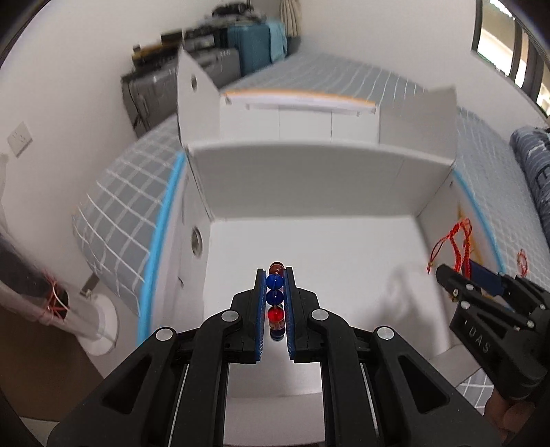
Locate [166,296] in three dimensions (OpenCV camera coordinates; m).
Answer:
(-0.076, 0.051, 0.131)

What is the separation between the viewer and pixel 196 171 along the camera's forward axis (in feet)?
0.671

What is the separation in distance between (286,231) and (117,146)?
2.650 feet

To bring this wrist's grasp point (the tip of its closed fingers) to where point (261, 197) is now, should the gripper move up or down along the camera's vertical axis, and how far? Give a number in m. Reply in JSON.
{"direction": "up", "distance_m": 0.069}

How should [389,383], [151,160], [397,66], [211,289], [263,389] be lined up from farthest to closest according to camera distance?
[397,66], [151,160], [211,289], [263,389], [389,383]

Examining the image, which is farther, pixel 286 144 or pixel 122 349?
pixel 122 349

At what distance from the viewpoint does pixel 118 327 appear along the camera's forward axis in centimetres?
64.0

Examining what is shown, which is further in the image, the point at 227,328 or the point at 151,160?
the point at 151,160

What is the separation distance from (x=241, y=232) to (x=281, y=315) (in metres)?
0.176

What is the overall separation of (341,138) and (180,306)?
1.358 ft

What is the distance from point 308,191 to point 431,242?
0.698 ft

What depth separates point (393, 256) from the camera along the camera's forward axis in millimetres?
256

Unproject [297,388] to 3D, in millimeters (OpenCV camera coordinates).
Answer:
(25, 167, 169)

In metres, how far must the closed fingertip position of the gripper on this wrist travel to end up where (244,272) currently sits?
0.119

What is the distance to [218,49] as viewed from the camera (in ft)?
2.049

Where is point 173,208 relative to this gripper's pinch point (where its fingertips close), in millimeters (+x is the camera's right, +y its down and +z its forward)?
(-79, -49, 24)

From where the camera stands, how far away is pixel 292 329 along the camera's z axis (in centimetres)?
7.2

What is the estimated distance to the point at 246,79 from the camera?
26.51 inches

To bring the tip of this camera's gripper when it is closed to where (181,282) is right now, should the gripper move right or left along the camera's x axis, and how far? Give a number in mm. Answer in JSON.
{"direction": "left", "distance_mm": 79}

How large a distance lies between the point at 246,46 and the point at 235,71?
135 millimetres

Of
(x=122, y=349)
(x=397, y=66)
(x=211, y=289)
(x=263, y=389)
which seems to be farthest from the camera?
(x=397, y=66)

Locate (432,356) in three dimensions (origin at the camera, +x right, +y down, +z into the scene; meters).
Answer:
(0.204, 0.167, 0.174)

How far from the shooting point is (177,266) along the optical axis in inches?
6.25

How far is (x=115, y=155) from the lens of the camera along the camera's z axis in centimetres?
64.6

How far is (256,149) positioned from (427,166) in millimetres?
210

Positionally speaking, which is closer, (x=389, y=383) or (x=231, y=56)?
(x=389, y=383)

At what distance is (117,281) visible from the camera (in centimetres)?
24.6
